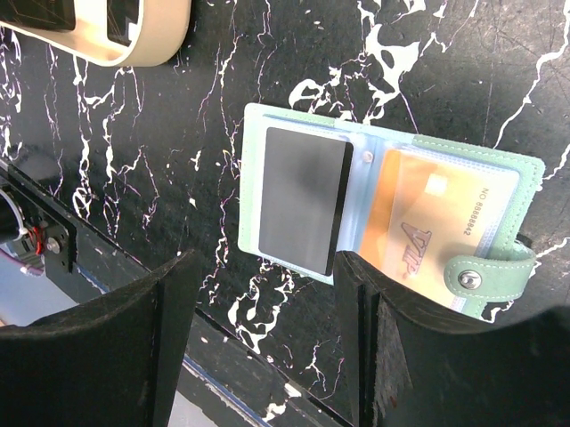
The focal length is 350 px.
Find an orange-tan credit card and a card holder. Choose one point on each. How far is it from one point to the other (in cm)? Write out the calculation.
Orange-tan credit card: at (434, 206), depth ≈ 17.6 cm
Card holder: at (329, 186), depth ≈ 20.0 cm
Gap in the image plane ≈ 5.1 cm
Depth gap = 20.0 − 17.6 = 2.4 cm
Straight-line distance = √(gap in the image plane² + depth gap²) = √(5.1² + 2.4²) = 5.6 cm
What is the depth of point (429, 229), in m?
0.180
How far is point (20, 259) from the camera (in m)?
0.466
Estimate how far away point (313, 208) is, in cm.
21.2
